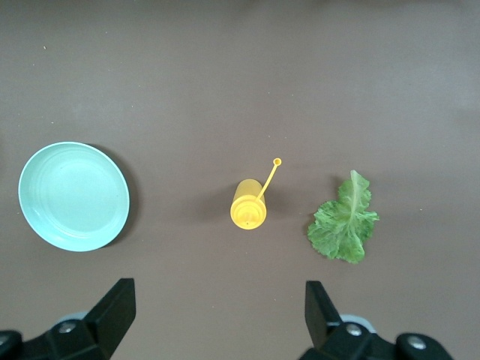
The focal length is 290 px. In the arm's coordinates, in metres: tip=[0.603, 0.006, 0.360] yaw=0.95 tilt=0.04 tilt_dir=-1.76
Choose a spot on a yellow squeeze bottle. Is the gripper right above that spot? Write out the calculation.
Yellow squeeze bottle: at (249, 209)
Going straight down, the gripper lands at: (238, 204)
Offset right in the image: about 0.013 m
Offset up in the image: about -0.005 m
Image right, in the arm's axes = (cos(yaw), sin(yaw)) = (cos(0.95), sin(0.95)) = (0.582, 0.813)
Image up, in the arm's axes = (-sin(yaw), cos(yaw)) = (-0.813, 0.582)
Move = offset right * image right + offset up * image up = 0.013 * (0.582, 0.813) + (-0.005) * (-0.813, 0.582) = (0.012, 0.008) m
New position = tip + move = (0.603, 0.006) + (0.012, 0.008) = (0.615, 0.014) m
Distance to move = sqrt(0.012^2 + 0.008^2) = 0.014 m
Lined up (within 0.02 m)? 0.014 < 0.02, so yes
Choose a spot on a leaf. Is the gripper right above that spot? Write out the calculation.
Leaf: at (339, 232)
Going straight down, the gripper lands at: (238, 204)
Offset right in the image: about 0.172 m
Offset up in the image: about -0.080 m
Image right, in the arm's axes = (cos(yaw), sin(yaw)) = (cos(0.95), sin(0.95)) = (0.582, 0.813)
Image up, in the arm's axes = (-sin(yaw), cos(yaw)) = (-0.813, 0.582)
Move = offset right * image right + offset up * image up = 0.172 * (0.582, 0.813) + (-0.080) * (-0.813, 0.582) = (0.165, 0.093) m
New position = tip + move = (0.603, 0.006) + (0.165, 0.093) = (0.768, 0.099) m
Distance to move = sqrt(0.165^2 + 0.093^2) = 0.189 m
Lined up (within 0.02 m)? 0.189 >= 0.02, so no
